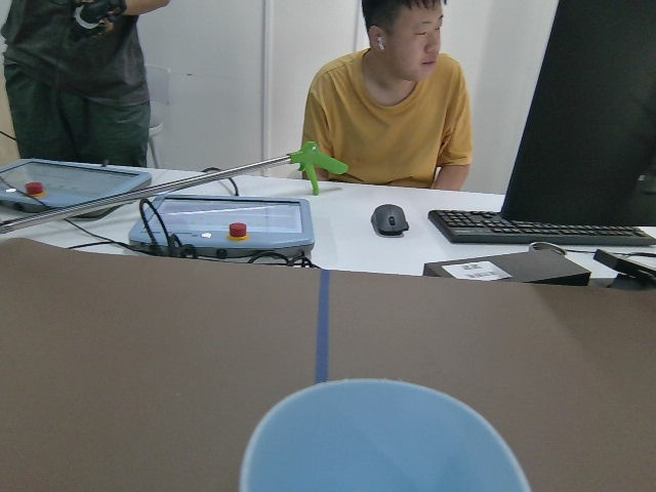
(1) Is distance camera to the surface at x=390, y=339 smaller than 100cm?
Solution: yes
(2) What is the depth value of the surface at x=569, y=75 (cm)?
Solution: Estimated at 54.3cm.
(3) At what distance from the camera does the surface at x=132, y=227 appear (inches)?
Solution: Estimated at 32.8in.
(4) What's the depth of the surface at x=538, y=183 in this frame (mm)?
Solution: It's about 604mm away.
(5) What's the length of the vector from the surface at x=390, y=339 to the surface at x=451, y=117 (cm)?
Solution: Roughly 100.8cm in a straight line.
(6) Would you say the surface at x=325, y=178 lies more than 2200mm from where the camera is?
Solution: no
